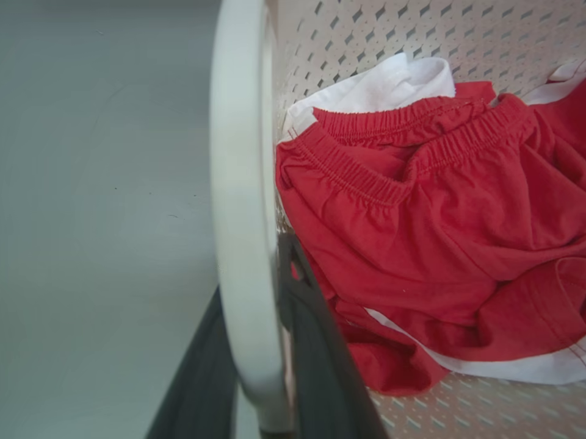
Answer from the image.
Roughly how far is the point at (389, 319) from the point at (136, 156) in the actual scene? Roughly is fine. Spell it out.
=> twenty-one centimetres
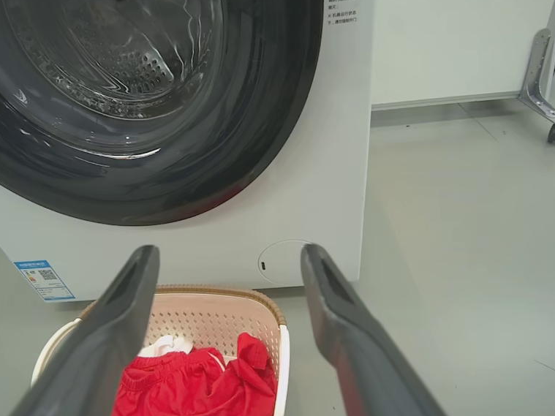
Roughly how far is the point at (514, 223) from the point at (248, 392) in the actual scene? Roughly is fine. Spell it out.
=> sixty-three centimetres
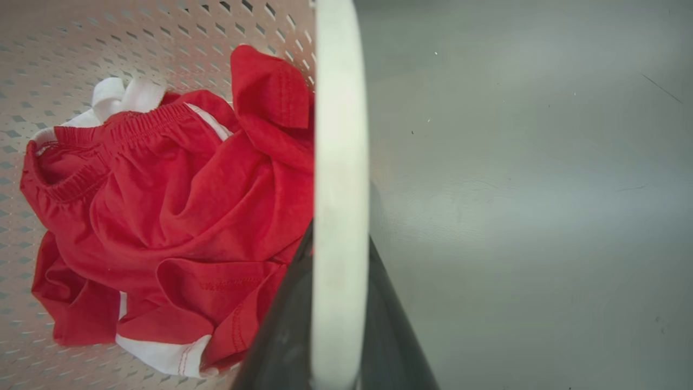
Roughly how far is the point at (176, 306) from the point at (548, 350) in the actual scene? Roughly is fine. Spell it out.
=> twenty-six centimetres
